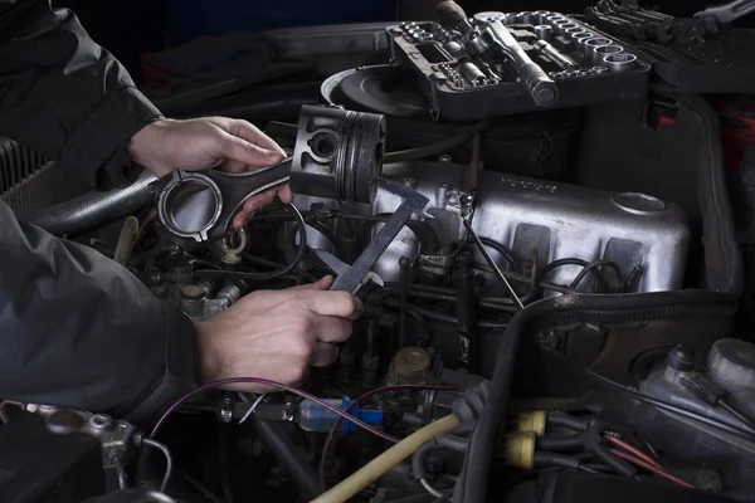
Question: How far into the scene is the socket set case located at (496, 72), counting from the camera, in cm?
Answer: about 170.7 centimetres

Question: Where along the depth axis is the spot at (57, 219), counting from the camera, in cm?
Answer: about 160.6 centimetres

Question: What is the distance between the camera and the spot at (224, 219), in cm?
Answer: about 151.0 centimetres

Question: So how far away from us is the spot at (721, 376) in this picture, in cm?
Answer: about 124.8 centimetres

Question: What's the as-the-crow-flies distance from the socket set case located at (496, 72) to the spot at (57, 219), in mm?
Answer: about 616 millimetres

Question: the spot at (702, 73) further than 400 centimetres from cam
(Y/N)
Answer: N

